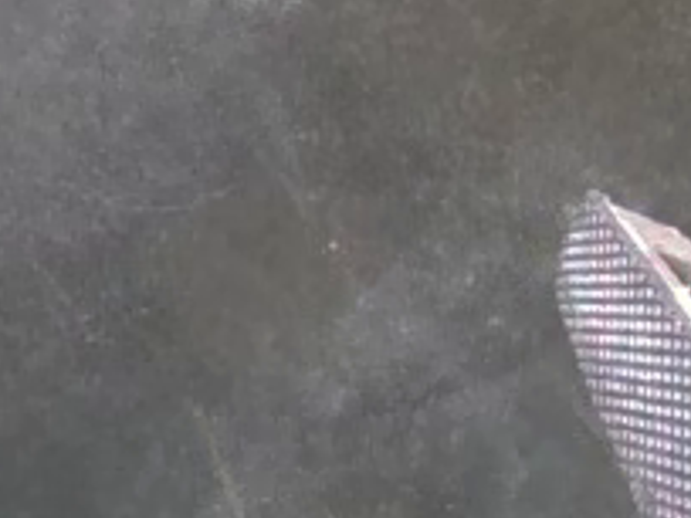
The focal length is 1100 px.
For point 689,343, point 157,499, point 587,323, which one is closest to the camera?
point 689,343

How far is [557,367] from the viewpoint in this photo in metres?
0.252

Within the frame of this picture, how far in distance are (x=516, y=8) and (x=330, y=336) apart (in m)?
0.091

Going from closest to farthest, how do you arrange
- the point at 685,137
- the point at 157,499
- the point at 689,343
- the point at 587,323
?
the point at 689,343
the point at 587,323
the point at 157,499
the point at 685,137

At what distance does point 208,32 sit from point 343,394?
0.092 meters

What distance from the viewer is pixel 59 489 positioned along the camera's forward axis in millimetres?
232

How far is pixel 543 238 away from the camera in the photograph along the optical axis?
26.0cm

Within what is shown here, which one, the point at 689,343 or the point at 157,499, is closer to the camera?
the point at 689,343

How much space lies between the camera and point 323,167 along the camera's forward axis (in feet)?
0.848

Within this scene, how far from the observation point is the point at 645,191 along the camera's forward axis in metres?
0.266

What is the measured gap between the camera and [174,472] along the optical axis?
9.29 inches

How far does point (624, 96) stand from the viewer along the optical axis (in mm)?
272

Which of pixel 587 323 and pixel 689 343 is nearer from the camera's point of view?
pixel 689 343

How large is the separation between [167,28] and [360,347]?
0.089 meters

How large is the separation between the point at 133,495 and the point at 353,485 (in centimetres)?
4.7

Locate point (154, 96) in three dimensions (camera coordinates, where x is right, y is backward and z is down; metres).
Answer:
(-0.045, -0.259, -0.039)

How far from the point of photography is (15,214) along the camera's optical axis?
0.811 feet

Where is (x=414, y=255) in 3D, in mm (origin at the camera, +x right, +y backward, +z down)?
(14, -255, -1)

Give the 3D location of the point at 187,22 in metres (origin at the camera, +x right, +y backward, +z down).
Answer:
(-0.038, -0.265, -0.057)

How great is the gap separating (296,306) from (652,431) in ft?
0.448

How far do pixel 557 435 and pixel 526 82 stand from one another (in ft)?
0.265

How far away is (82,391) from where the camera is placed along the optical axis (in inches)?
9.38
